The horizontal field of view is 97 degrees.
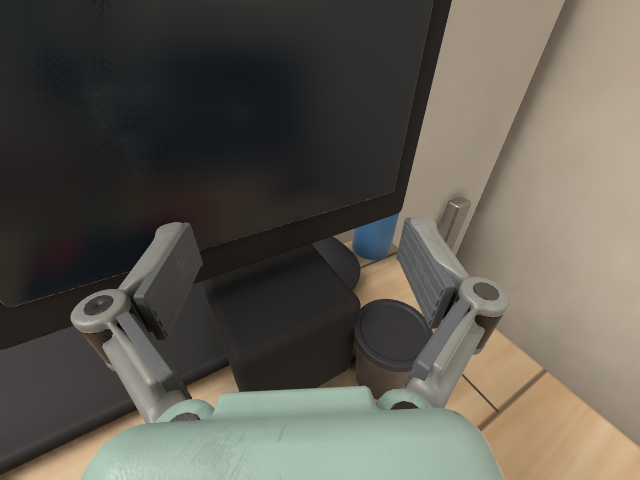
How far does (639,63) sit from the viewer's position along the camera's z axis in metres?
0.569

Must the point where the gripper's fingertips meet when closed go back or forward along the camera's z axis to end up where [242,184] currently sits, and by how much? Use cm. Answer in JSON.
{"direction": "forward", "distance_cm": 5.4}

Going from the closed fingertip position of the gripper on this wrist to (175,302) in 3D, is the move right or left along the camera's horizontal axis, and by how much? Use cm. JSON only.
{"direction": "left", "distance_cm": 4.8}

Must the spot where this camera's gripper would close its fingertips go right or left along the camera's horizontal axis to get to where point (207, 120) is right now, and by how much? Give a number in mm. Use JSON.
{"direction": "left", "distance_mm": 53}

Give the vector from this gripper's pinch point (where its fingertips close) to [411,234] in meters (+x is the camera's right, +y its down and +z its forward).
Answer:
(0.049, -0.002, -0.013)

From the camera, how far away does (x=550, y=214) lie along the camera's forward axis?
2.574ft

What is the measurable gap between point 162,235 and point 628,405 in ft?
3.889

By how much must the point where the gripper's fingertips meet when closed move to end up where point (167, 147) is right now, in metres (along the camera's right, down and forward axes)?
(-0.074, -0.051, 0.020)

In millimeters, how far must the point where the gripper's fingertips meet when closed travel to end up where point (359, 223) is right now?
159

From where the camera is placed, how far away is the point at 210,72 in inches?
5.77

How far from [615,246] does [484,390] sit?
67.1cm

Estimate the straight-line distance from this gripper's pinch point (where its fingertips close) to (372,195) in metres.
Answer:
0.145

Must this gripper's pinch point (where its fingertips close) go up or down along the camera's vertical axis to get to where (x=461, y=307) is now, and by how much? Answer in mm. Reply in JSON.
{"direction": "down", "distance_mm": 21}

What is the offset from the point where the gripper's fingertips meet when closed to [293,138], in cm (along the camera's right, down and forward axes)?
(-0.8, -6.8, 5.5)

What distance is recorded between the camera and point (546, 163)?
2.484ft

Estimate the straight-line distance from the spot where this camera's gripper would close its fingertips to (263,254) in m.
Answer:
0.116

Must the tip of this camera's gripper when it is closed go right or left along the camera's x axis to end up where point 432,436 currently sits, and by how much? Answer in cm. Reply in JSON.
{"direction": "right", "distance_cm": 2.9}

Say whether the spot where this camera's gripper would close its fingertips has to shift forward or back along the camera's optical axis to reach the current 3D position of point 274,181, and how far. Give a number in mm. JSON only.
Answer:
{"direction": "forward", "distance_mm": 66}

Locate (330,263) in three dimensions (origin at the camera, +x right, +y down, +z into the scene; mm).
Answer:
(15, 35, 418)

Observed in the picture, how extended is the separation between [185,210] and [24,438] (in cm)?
26.9
